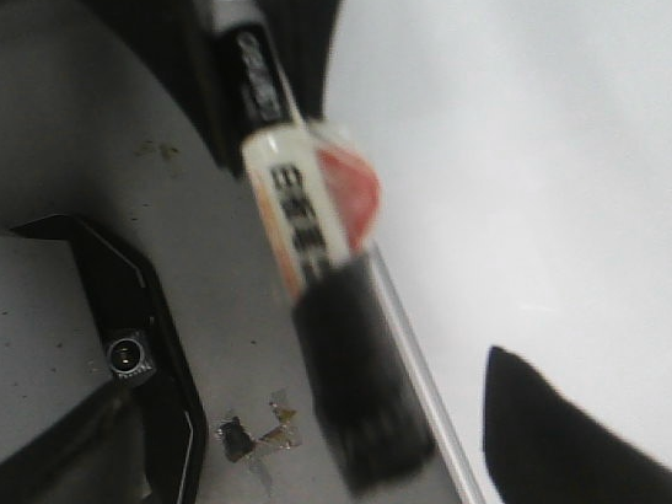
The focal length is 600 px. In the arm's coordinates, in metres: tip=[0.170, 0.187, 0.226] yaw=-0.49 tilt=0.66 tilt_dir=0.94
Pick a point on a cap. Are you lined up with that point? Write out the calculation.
Cap: pixel (360, 379)
Going straight down, the gripper lands at: (317, 418)
Gap right in the image ≈ 0.006 m
Gap up in the image ≈ 0.006 m
Image right, in the arm's axes = (cos(yaw), sin(yaw)) = (cos(-0.49), sin(-0.49)) = (0.882, -0.471)
Image up, in the arm's axes = (-sin(yaw), cos(yaw)) = (0.471, 0.882)
Move = gap right · image right + gap up · image up = 0.006 · (0.882, -0.471) + 0.006 · (0.471, 0.882) = (0.008, 0.002) m
New position = tip + move = (0.170, 0.187) + (0.008, 0.002) = (0.178, 0.189) m
Length of the move = √(0.008² + 0.002²) = 0.008 m
Lined up (within 0.02 m)? 0.008 < 0.02, so yes
